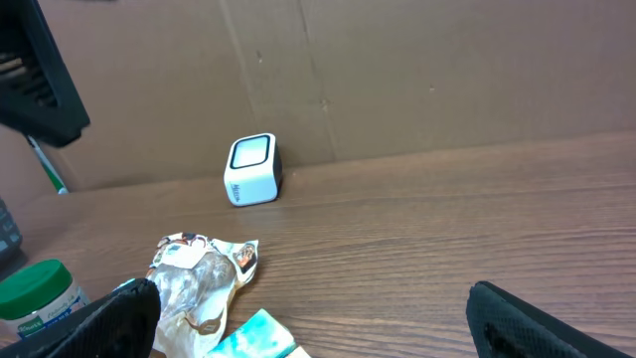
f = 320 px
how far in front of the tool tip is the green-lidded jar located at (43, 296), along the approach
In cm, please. 17.4 centimeters
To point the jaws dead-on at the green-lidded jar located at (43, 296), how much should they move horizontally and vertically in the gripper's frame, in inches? 11.1 inches left, 7.0 inches down
